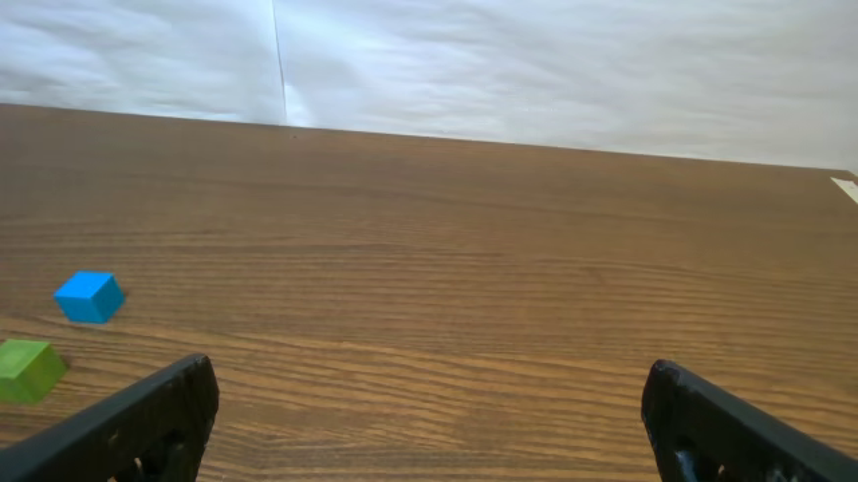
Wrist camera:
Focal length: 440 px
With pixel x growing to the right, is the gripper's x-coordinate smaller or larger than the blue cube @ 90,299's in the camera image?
larger
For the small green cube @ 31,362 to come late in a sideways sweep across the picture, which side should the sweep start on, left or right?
right
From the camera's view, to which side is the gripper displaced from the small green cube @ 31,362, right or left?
right
